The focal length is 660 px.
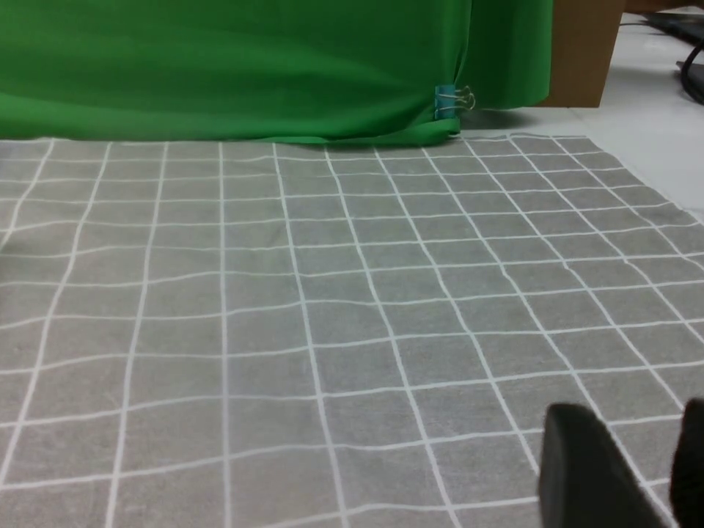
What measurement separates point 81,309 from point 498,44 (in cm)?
43.9

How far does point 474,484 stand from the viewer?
0.273 metres

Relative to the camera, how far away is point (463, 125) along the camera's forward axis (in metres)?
0.657

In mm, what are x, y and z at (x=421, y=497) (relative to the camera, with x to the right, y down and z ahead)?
(28, 95, 267)

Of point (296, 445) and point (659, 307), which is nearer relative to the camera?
point (296, 445)

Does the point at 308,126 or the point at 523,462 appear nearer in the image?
the point at 523,462

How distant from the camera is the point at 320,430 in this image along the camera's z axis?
0.977ft

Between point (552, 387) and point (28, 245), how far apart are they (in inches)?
12.82

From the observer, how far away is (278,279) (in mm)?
404

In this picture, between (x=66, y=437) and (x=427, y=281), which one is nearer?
(x=66, y=437)

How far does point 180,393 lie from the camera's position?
0.316 m

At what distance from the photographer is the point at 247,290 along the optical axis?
393 mm

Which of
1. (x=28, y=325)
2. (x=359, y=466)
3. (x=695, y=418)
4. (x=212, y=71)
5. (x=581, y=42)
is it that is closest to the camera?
(x=695, y=418)

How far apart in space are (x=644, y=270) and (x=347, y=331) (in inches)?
8.18

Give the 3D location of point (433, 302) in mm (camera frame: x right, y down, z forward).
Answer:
(48, 23, 388)

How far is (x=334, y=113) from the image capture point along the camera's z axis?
60.4 cm

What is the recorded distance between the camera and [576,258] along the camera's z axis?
438mm

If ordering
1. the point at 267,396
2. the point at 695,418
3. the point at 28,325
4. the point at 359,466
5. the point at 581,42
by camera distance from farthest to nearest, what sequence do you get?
the point at 581,42 > the point at 28,325 > the point at 267,396 > the point at 359,466 > the point at 695,418

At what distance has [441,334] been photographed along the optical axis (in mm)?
361

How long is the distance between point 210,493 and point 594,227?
0.335 m

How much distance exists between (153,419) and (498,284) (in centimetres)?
21.5

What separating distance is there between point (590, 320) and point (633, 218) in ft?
0.503

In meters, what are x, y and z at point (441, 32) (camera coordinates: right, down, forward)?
(0.078, -0.202, 0.582)
